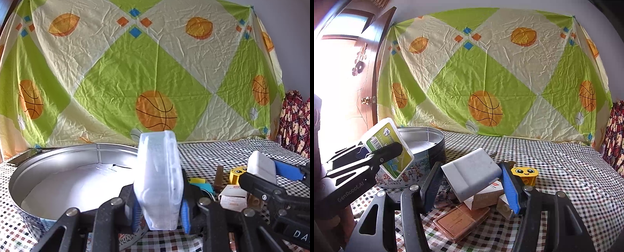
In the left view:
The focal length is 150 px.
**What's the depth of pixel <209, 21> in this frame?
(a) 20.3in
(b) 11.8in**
a

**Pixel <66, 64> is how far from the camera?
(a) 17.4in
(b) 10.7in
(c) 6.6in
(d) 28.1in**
a

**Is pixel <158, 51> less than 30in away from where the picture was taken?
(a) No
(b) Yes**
b

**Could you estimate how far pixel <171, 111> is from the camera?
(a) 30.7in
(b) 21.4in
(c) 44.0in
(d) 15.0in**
b

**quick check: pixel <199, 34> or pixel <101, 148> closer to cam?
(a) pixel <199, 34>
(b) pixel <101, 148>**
b

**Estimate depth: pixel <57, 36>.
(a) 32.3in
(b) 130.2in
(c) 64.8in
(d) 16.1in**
d

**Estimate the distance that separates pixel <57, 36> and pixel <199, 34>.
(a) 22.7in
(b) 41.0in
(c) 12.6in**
a

